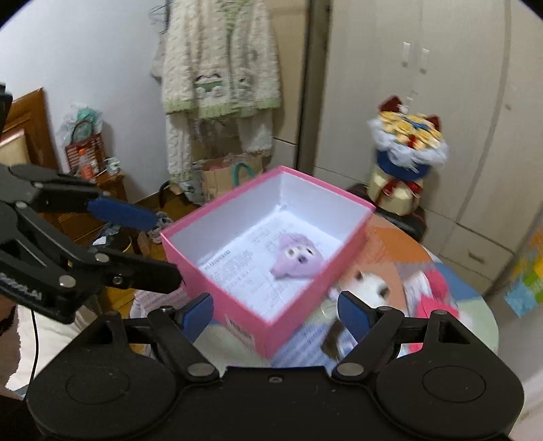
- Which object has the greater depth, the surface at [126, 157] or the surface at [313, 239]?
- It's the surface at [126, 157].
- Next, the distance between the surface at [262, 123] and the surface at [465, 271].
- Best guess: 127.1 cm.
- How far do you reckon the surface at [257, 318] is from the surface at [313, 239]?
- Around 27.6 cm, point to point.
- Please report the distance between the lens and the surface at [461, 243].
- Close to 91.1 cm.
